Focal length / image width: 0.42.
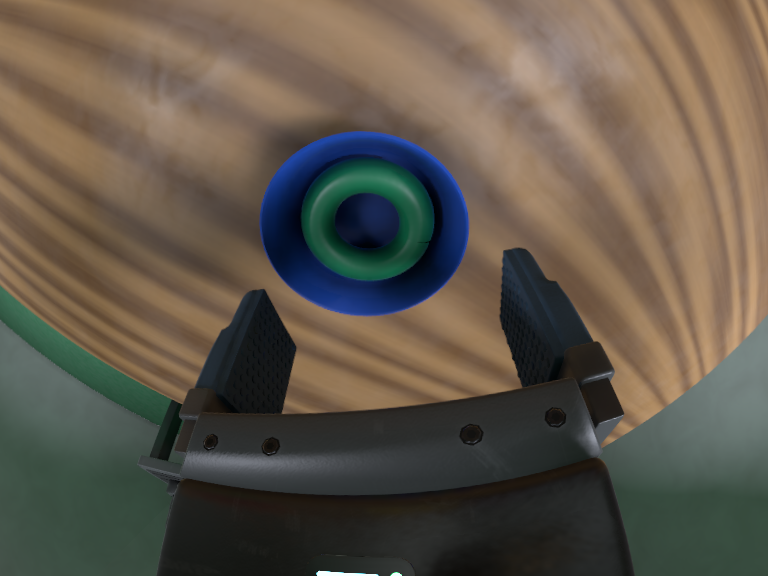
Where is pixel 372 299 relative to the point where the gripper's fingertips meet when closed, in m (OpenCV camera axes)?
(-0.008, 0.000, 0.051)

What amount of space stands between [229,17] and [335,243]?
0.137 m

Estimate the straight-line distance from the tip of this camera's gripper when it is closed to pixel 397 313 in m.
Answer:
0.099

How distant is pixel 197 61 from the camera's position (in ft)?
0.391

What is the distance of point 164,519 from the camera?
5.909 ft

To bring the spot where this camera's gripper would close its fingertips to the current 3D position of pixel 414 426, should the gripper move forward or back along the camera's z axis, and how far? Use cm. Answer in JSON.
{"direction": "back", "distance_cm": 7.0}

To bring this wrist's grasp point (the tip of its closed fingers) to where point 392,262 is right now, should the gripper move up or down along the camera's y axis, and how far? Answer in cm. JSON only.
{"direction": "up", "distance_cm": 2.0}

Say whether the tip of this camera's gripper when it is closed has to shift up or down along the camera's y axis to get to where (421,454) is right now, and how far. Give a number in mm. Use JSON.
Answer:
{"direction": "down", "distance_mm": 25}

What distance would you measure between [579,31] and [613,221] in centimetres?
12.7

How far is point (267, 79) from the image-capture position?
0.429 ft

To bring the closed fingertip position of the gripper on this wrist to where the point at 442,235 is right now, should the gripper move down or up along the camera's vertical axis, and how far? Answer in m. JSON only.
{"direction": "up", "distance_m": 0.035}

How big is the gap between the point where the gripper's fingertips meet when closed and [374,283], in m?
0.058

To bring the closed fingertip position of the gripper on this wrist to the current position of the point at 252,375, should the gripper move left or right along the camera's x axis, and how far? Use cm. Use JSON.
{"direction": "left", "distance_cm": 4.8}

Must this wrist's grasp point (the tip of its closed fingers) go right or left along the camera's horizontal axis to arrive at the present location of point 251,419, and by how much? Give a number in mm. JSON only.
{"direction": "left", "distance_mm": 33}

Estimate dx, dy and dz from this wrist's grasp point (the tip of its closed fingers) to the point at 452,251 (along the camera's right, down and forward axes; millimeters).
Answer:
(33, -26, 27)

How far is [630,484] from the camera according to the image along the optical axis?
73.43 inches

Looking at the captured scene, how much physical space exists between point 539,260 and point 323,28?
0.625 ft

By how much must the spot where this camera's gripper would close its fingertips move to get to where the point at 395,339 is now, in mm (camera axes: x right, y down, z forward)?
(8, 33, 116)

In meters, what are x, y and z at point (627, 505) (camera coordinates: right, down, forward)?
(2.153, 1.923, 1.770)

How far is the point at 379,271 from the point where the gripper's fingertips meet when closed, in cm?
4.3
